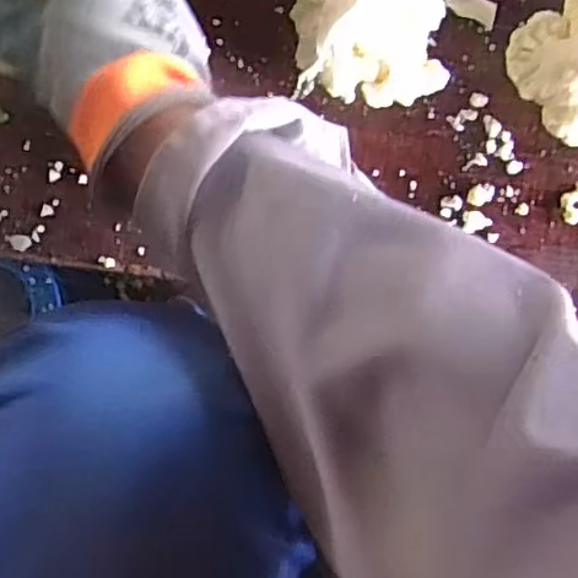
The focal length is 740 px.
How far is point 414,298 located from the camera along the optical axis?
239 mm

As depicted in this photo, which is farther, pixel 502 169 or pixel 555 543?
pixel 502 169

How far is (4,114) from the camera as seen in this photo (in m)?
0.408

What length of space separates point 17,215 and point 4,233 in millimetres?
12

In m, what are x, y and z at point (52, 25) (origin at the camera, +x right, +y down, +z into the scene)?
(-0.106, -0.118, 0.328)

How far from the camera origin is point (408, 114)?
43.2 centimetres

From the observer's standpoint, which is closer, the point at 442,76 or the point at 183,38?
the point at 183,38

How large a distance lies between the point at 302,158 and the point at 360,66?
0.139 m

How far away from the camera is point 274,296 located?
266mm

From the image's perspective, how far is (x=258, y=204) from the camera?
0.907 feet

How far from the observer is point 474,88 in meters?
0.437

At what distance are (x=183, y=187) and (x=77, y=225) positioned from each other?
15.1 cm

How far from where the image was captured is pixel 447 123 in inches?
17.06

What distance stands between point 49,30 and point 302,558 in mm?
251

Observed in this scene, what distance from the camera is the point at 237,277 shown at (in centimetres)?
27.5

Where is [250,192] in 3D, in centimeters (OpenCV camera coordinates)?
(-1.4, -3.7, 27.9)

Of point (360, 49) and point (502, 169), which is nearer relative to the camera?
point (360, 49)

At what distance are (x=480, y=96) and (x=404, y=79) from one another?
0.058 m

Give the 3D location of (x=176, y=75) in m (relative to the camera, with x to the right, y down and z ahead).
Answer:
(-0.049, -0.094, 0.322)

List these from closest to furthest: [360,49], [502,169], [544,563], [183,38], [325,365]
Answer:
[544,563]
[325,365]
[183,38]
[360,49]
[502,169]

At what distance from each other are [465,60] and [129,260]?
23.0 cm

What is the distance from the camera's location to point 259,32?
42.3 cm

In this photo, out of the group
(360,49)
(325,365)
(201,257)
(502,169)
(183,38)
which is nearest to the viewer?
(325,365)
